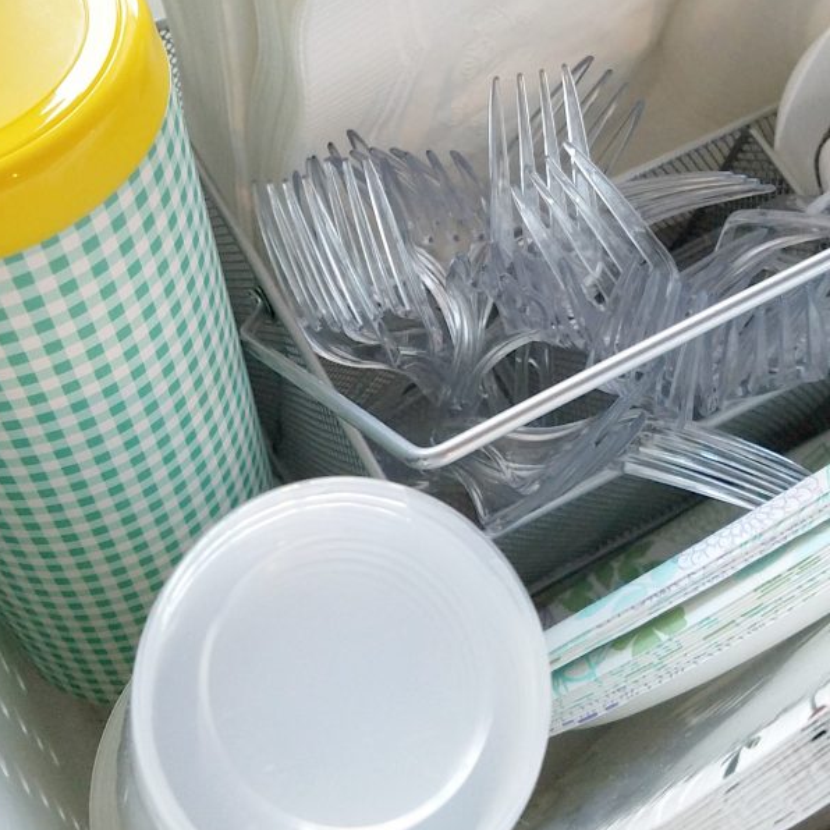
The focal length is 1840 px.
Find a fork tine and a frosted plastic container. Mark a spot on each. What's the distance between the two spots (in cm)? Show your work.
Fork tine: pixel (499, 176), depth ~ 43.2 cm
Frosted plastic container: pixel (318, 748), depth ~ 36.9 cm
Offset in the image plane ~ 13.2 cm
Depth offset = 43.2 - 36.9 = 6.3 cm
Total distance = sqrt(offset in the image plane**2 + depth offset**2) = sqrt(13.2**2 + 6.3**2) = 14.6 cm
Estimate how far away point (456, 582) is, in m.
0.376
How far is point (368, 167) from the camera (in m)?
0.428
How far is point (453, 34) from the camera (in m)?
0.440
